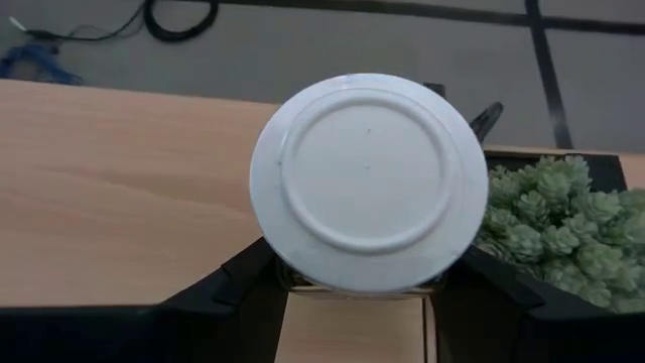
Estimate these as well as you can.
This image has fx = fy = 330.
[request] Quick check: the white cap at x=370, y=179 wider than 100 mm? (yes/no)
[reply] no
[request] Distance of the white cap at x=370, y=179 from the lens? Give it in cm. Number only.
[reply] 6.1
